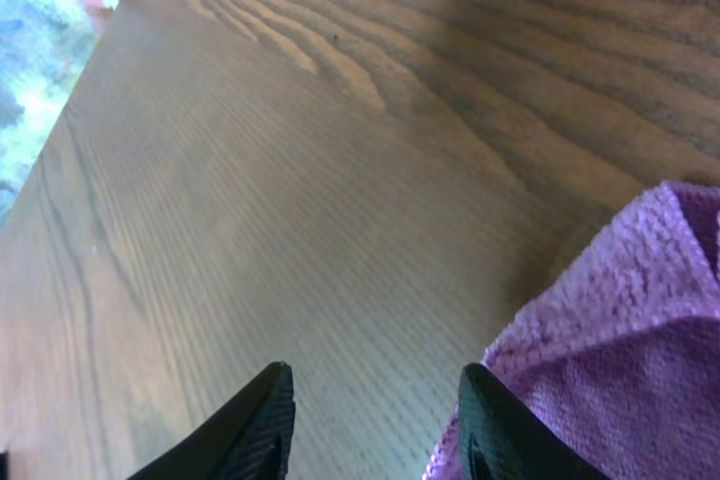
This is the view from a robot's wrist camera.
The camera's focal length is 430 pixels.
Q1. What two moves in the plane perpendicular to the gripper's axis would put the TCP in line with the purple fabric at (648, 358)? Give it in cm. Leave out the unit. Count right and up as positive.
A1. [+7, +0]

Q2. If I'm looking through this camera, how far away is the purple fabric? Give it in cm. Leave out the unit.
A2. 10

